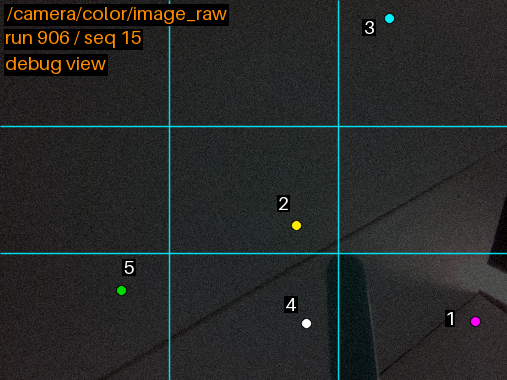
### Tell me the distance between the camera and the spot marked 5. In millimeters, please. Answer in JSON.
{"value_mm": 461}

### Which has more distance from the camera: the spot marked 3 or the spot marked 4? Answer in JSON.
{"value": "spot marked 4"}

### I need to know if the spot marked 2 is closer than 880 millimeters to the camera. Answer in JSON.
{"value": true}

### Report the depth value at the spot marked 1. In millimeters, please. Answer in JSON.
{"value_mm": 996}

